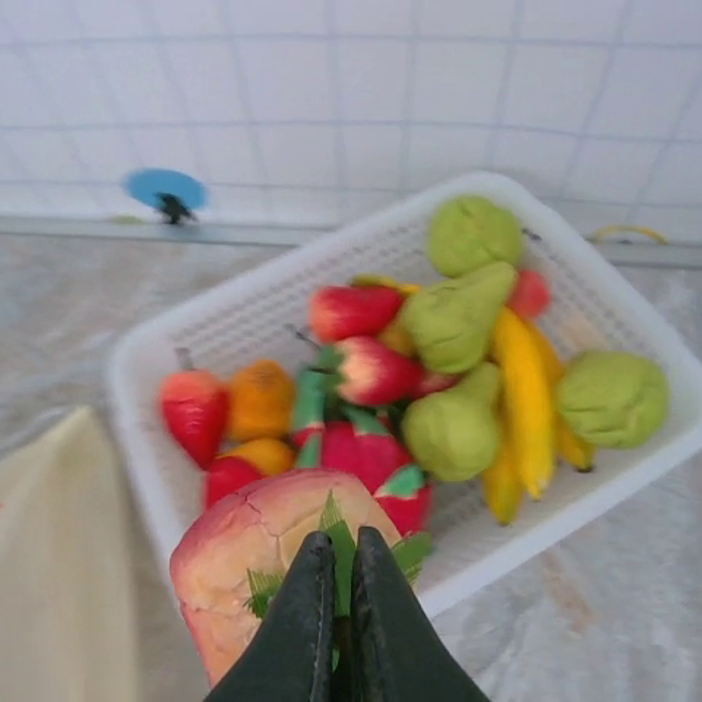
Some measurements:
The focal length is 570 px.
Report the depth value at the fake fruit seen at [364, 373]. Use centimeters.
39.4
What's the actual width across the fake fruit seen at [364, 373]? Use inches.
1.7
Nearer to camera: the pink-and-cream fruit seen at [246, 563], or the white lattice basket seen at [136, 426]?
pink-and-cream fruit
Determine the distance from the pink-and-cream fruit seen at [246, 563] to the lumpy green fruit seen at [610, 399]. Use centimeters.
31.8
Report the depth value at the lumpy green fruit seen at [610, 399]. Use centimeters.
35.7
